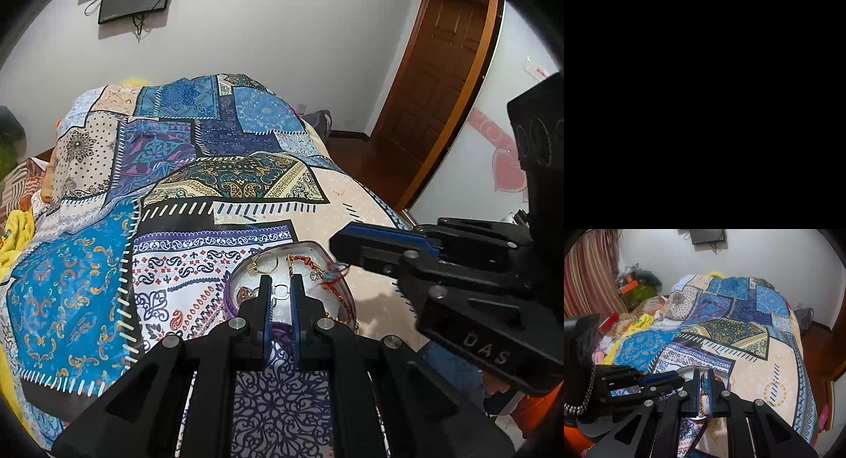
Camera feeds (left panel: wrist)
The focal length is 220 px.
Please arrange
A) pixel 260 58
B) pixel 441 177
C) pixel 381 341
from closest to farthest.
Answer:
1. pixel 381 341
2. pixel 441 177
3. pixel 260 58

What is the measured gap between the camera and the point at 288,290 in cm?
16.5

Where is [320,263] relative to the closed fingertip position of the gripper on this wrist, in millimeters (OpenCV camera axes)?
(35, -1, 62)

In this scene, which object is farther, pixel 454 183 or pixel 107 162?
pixel 454 183

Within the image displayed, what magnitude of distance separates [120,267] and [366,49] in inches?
80.14

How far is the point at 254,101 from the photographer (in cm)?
58.7

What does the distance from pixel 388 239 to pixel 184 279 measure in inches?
6.17

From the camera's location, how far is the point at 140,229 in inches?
6.94

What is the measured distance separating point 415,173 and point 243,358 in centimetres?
194.3

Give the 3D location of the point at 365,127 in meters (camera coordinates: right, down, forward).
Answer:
(0.875, -1.052, 1.992)

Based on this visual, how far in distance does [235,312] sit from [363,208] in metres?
0.24

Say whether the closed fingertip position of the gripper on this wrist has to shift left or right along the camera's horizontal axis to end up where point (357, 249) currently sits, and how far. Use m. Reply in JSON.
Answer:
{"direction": "right", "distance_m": 0.039}

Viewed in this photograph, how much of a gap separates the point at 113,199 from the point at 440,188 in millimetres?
1306

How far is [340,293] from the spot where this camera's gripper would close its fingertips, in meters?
0.07

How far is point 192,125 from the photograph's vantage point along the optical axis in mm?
471

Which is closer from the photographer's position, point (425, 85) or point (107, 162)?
point (107, 162)

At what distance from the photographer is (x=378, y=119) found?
5.978ft

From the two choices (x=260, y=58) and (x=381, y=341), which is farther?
(x=260, y=58)

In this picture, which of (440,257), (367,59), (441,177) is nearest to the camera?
(440,257)

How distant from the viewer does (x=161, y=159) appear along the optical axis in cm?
36.4

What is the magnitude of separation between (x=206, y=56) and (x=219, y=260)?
1.36 meters

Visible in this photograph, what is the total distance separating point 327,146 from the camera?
176.2 cm

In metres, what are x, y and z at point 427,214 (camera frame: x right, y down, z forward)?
(0.823, -0.071, 1.033)

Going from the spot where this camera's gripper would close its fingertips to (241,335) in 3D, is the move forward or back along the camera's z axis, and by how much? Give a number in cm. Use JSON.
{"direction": "back", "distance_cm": 5.8}

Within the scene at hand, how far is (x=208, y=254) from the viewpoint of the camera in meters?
0.19

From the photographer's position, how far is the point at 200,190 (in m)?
0.22

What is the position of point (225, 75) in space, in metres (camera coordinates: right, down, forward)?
(-0.190, -0.504, 0.575)
